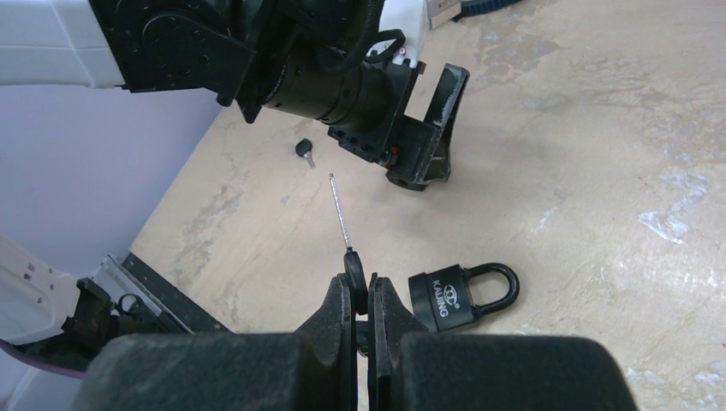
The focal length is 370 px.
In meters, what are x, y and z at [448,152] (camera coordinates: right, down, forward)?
(0.076, -0.056, 0.360)

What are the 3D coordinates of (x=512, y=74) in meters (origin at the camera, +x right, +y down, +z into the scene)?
(0.161, -0.154, 0.418)

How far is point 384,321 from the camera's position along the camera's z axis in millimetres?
91

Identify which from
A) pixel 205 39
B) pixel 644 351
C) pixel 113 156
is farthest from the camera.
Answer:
pixel 113 156

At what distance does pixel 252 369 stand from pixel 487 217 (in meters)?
0.341

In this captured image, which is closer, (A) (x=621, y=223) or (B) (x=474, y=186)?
(A) (x=621, y=223)

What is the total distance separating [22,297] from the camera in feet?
1.127

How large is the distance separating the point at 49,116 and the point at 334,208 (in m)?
0.511

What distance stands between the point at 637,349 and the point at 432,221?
195 millimetres

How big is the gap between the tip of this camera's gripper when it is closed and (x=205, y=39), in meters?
0.158

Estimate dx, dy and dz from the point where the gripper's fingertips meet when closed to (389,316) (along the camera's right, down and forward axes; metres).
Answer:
(0.007, 0.001, -0.054)

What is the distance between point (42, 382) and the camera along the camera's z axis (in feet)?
2.022

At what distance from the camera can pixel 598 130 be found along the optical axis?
1.100 feet

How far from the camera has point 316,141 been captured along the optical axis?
1.790 ft

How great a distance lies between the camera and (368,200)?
0.437 metres

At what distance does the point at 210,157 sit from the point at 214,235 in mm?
197

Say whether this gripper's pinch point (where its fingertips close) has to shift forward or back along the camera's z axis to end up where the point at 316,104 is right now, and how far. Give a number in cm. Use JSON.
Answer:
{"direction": "forward", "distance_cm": 11.5}

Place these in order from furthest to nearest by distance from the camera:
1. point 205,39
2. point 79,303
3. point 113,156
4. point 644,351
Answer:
point 113,156, point 79,303, point 644,351, point 205,39

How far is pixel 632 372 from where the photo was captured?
245 millimetres

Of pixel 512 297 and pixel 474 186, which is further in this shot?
pixel 474 186

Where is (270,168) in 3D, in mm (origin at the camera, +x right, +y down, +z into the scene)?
(-153, -65, 572)

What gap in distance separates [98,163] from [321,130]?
42.1 centimetres

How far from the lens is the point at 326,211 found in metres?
0.465

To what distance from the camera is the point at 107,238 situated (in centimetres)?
68.9

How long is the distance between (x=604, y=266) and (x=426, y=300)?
13.9cm

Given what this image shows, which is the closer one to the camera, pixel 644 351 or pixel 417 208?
pixel 644 351

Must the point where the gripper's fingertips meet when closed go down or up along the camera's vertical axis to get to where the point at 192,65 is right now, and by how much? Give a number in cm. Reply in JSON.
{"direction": "up", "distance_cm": 10.9}
